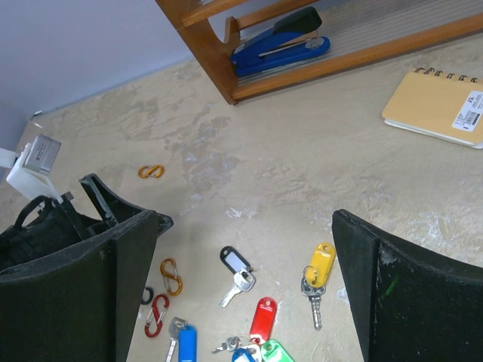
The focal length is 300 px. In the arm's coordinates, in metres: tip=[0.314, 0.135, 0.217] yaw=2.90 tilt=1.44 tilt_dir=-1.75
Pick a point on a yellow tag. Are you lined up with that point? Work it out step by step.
Yellow tag: pixel (318, 271)
Going straight down, the gripper lands at: (326, 288)
Offset right in the picture ≈ -0.006 m
Offset up in the picture ≈ 0.018 m
Picture right, in the arm's axes = (cos(yaw), sin(yaw)) = (cos(2.90), sin(2.90)) = (-0.971, 0.239)
Picture up, in the arm's axes = (-sin(yaw), cos(yaw)) = (-0.239, -0.971)
Move = offset right × picture right + offset up × picture up = -0.006 × (-0.971, 0.239) + 0.018 × (-0.239, -0.971) = (0.002, -0.019) m
New position = tip + move = (0.314, 0.135) + (0.002, -0.019) = (0.316, 0.116) m
Length of the move = √(0.002² + (-0.019)²) = 0.019 m
Lined up (within 0.02 m)? 0.019 < 0.02, so yes
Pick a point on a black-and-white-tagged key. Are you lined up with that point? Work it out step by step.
Black-and-white-tagged key: pixel (244, 279)
Going straight down, the gripper lands at: (326, 288)
Offset right in the picture ≈ -0.092 m
Offset up in the picture ≈ 0.019 m
Picture right, in the arm's axes = (cos(yaw), sin(yaw)) = (cos(2.90), sin(2.90)) = (-0.971, 0.239)
Picture up, in the arm's axes = (-sin(yaw), cos(yaw)) = (-0.239, -0.971)
Move = offset right × picture right + offset up × picture up = -0.092 × (-0.971, 0.239) + 0.019 × (-0.239, -0.971) = (0.085, -0.040) m
New position = tip + move = (0.314, 0.135) + (0.085, -0.040) = (0.399, 0.095) m
Length of the move = √(0.085² + (-0.040)²) = 0.094 m
Lined up (within 0.02 m)? 0.094 ≥ 0.02, so no
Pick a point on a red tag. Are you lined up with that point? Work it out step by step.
Red tag: pixel (264, 318)
Going straight down, the gripper lands at: (326, 288)
Offset right in the picture ≈ -0.069 m
Offset up in the picture ≈ -0.025 m
Picture right, in the arm's axes = (cos(yaw), sin(yaw)) = (cos(2.90), sin(2.90)) = (-0.971, 0.239)
Picture up, in the arm's axes = (-sin(yaw), cos(yaw)) = (-0.239, -0.971)
Move = offset right × picture right + offset up × picture up = -0.069 × (-0.971, 0.239) + (-0.025) × (-0.239, -0.971) = (0.073, 0.008) m
New position = tip + move = (0.314, 0.135) + (0.073, 0.008) = (0.387, 0.143) m
Length of the move = √(0.073² + 0.008²) = 0.073 m
Lined up (within 0.02 m)? 0.073 ≥ 0.02, so no
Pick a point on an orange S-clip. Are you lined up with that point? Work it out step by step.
Orange S-clip: pixel (168, 275)
Going straight down, the gripper lands at: (326, 288)
Offset right in the picture ≈ -0.200 m
Offset up in the picture ≈ 0.032 m
Picture right, in the arm's axes = (cos(yaw), sin(yaw)) = (cos(2.90), sin(2.90)) = (-0.971, 0.239)
Picture up, in the arm's axes = (-sin(yaw), cos(yaw)) = (-0.239, -0.971)
Move = offset right × picture right + offset up × picture up = -0.200 × (-0.971, 0.239) + 0.032 × (-0.239, -0.971) = (0.187, -0.079) m
New position = tip + move = (0.314, 0.135) + (0.187, -0.079) = (0.501, 0.056) m
Length of the move = √(0.187² + (-0.079)²) = 0.203 m
Lined up (within 0.02 m)? 0.203 ≥ 0.02, so no
